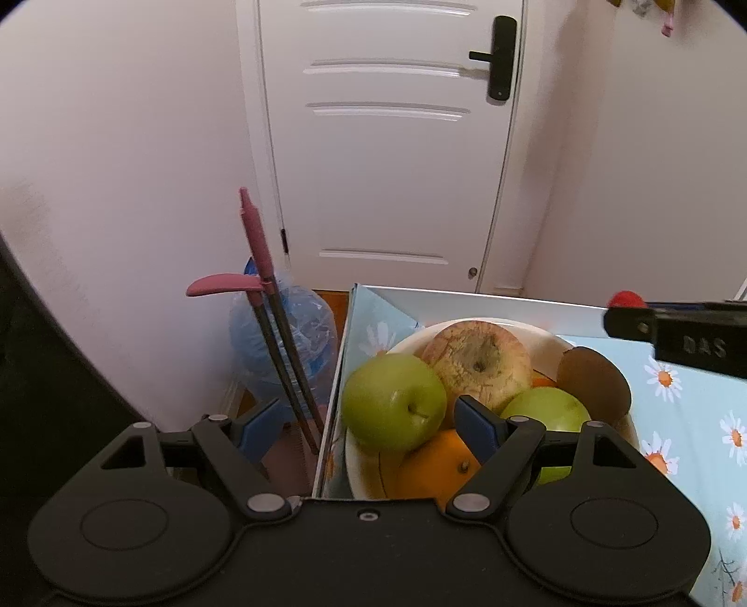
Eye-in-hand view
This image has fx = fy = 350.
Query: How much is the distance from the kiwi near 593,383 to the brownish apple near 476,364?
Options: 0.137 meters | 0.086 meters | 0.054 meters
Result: 0.086 meters
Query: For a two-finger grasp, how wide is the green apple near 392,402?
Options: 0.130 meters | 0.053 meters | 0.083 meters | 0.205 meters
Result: 0.053 meters
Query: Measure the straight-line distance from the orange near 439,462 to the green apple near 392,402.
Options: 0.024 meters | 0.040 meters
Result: 0.040 meters
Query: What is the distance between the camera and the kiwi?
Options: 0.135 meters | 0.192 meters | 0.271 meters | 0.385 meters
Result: 0.192 meters
